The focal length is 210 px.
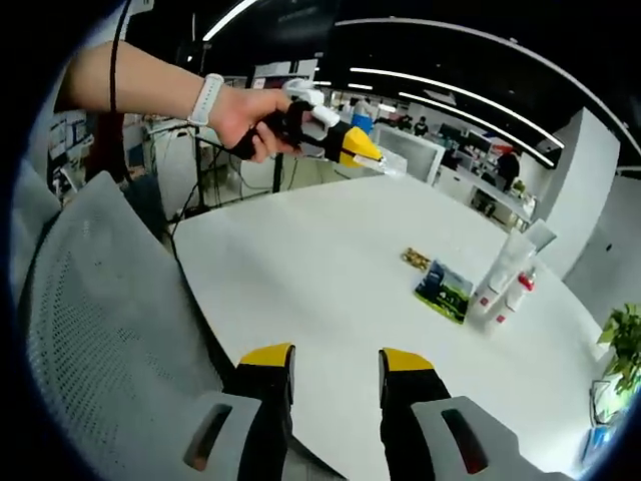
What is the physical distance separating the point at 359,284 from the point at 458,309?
20.1 centimetres

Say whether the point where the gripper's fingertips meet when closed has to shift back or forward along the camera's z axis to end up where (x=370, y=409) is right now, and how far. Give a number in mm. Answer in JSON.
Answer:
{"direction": "forward", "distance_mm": 69}

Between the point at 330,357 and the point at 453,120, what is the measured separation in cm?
641.1

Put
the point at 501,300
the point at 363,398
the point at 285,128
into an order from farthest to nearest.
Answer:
the point at 501,300 → the point at 285,128 → the point at 363,398

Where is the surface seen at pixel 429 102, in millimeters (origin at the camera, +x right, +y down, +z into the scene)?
(2662, -4150, 4422)

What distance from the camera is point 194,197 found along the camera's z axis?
1474 mm

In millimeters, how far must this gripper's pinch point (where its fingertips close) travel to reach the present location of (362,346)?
160

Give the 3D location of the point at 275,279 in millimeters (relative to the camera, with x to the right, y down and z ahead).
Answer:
(-93, 45, 330)

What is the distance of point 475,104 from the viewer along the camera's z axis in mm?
3704

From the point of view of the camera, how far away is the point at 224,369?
20.6 centimetres

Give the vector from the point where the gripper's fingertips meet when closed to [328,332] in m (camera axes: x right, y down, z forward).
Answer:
(-0.019, 0.055, 0.148)

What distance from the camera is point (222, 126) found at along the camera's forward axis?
0.193m

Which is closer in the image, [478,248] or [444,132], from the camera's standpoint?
[478,248]

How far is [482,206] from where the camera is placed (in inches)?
129.92

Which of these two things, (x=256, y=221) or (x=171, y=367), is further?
(x=256, y=221)

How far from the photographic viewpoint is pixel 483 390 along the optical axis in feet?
0.711

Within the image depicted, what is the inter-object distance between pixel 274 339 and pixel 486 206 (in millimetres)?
4370

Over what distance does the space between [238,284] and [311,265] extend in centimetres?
13.2

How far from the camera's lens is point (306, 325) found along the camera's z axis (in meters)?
0.277

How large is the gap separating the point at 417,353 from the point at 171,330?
0.339 meters

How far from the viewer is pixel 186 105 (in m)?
0.149

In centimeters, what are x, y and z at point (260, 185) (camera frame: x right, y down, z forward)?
(-75.0, -67.0, 202.0)

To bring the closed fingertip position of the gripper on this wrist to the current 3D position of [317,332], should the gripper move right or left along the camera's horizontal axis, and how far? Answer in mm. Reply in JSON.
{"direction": "left", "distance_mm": 33}

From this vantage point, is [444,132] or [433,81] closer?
[433,81]

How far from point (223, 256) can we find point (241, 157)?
182 mm

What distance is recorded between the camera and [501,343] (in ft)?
0.967

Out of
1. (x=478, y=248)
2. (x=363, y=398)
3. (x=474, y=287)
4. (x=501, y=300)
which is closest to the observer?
(x=363, y=398)
